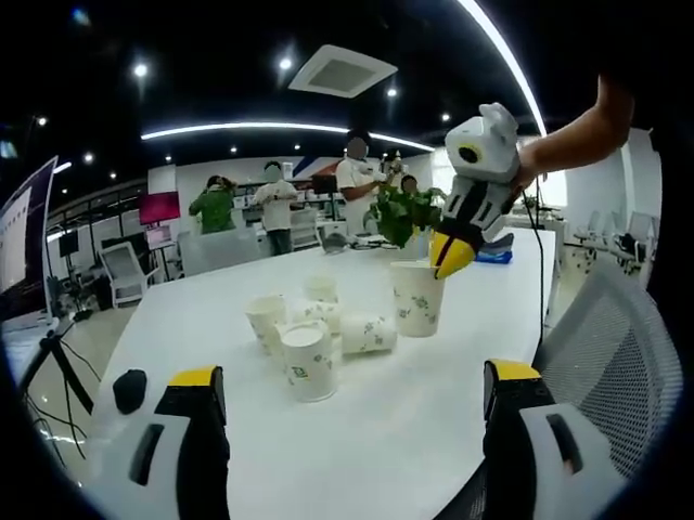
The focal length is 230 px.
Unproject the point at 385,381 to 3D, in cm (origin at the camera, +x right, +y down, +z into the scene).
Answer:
(4.6, 16.8, 28.0)

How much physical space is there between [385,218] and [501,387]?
0.868m

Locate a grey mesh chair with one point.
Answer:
(614, 356)

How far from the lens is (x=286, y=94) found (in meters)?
2.750

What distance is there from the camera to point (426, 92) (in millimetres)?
3009

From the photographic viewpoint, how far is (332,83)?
220.3cm

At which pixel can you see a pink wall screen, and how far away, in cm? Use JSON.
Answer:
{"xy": [158, 206], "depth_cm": 202.8}

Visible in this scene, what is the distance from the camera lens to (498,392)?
0.219 feet

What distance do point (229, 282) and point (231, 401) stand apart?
668mm

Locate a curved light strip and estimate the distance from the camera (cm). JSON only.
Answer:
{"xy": [268, 125], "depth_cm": 347.9}

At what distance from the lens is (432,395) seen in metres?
0.240

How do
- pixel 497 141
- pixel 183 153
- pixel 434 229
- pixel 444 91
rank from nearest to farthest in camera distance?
pixel 497 141 → pixel 434 229 → pixel 444 91 → pixel 183 153

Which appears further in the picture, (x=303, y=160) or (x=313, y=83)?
(x=303, y=160)

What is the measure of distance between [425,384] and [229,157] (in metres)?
6.004

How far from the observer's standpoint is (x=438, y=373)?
278 millimetres

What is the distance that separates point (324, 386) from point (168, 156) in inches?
215.34

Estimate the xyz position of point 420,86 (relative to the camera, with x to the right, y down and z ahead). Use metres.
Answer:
(1.099, -2.794, 2.804)

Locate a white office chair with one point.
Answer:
(126, 273)

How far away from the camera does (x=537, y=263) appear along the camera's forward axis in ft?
2.145

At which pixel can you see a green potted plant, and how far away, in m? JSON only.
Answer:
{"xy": [408, 216], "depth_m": 0.839}

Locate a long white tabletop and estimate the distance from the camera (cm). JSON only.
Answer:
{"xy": [434, 412], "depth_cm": 21.2}

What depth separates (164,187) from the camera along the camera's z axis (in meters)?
3.445

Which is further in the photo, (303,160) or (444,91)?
(303,160)
